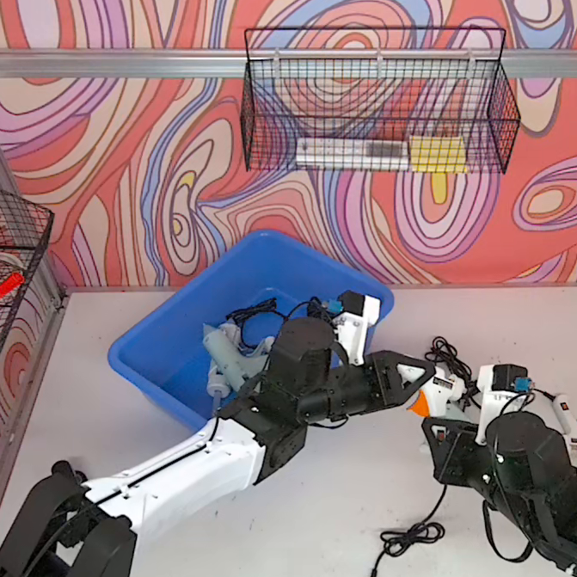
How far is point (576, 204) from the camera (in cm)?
114.0
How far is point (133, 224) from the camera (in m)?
1.153
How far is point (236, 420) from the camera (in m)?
0.633
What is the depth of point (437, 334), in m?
1.127
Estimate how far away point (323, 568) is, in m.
0.896
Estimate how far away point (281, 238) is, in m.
1.144
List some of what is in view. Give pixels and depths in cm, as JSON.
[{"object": "white box in basket", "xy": [367, 153], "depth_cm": 84.8}]
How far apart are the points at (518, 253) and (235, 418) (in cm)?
78.3
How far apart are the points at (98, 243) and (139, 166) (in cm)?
20.1
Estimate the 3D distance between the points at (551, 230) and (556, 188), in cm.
8.8
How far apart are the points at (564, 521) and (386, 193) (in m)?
0.700
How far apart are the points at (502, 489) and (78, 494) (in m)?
0.382
